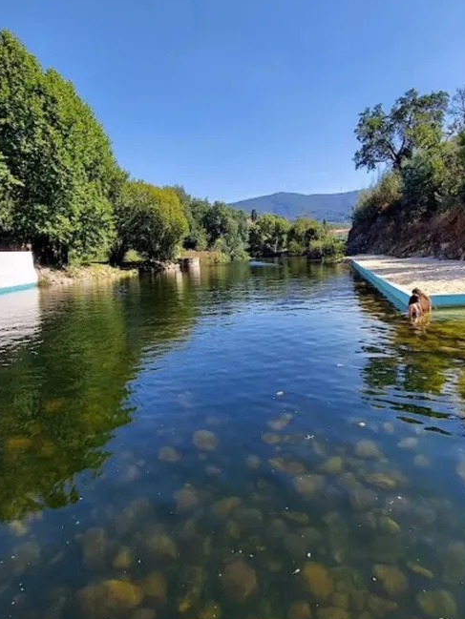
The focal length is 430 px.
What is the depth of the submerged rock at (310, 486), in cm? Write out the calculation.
Edges: (293, 485), (324, 485)
True size: about 32.2 cm
Apparent size = 324 - 293 = 31 px
Distance = focal length * true size / apparent size = 430 * 32.2 / 31 = 446.6 cm
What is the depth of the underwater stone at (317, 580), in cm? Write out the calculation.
Edges: (310, 561), (325, 599)
True size: about 30.7 cm
Apparent size = sqrt((325 - 310)^2 + (599 - 561)^2) = 41 px
Distance = focal length * true size / apparent size = 430 * 30.7 / 41 = 322.0 cm
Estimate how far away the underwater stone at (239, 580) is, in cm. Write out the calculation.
Edges: (239, 559), (239, 601)
True size: about 31.9 cm
Apparent size = 601 - 559 = 42 px
Distance = focal length * true size / apparent size = 430 * 31.9 / 42 = 326.6 cm
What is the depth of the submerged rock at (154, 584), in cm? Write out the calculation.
Edges: (155, 571), (155, 600)
True size: about 21.7 cm
Apparent size = 600 - 571 = 29 px
Distance = focal length * true size / apparent size = 430 * 21.7 / 29 = 321.8 cm
